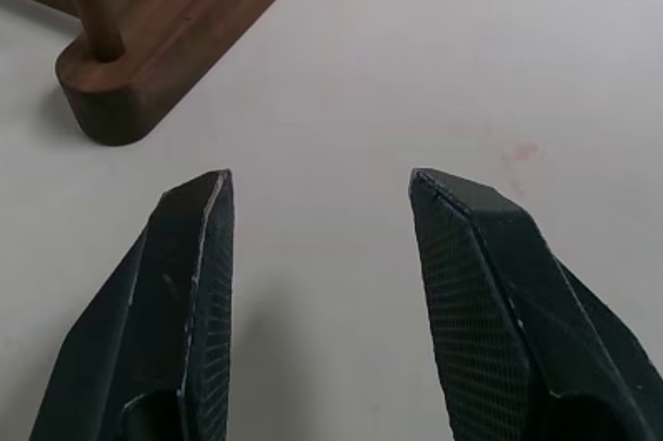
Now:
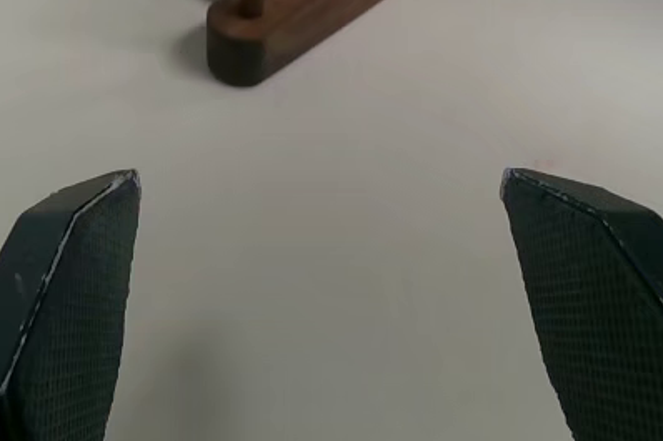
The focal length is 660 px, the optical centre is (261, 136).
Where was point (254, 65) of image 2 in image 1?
[130, 115]
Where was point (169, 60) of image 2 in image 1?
[39, 127]
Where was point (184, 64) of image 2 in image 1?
[56, 128]
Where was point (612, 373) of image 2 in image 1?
on the gripper
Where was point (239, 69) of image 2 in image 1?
[113, 123]
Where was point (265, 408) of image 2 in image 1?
out of view
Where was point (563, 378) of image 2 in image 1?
on the gripper
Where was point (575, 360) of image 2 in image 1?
on the gripper
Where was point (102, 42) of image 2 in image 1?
out of view
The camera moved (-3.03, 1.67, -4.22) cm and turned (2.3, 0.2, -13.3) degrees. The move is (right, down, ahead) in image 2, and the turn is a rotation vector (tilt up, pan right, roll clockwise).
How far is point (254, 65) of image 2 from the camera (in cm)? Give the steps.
In image 1: (130, 115)
Lens distortion: small
Without the rotation = (130, 115) rotated by (-2.3, -0.2, 13.3) degrees = (133, 111)
Disparity in x = 133 - 254 = -121 px
Pixels from centre = 133 - 261 = -128 px
Depth = (focal length * move right - pixels from centre * move ahead) / disparity = (660 * (-3.03) - (-128) * (-4.22)) / (-121) = (-1999.8 - 540.16) / (-121) = -2539.96 / (-121) = 21.0 cm
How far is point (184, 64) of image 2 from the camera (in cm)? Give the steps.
In image 1: (56, 128)
Lens distortion: small
Without the rotation = (56, 128) rotated by (-2.3, -0.2, 13.3) degrees = (58, 107)
Disparity in x = 58 - 184 = -126 px
Pixels from centre = 58 - 261 = -203 px
Depth = (focal length * move right - pixels from centre * move ahead) / disparity = (660 * (-3.03) - (-203) * (-4.22)) / (-126) = (-1999.8 - 856.66) / (-126) = -2856.46 / (-126) = 22.7 cm
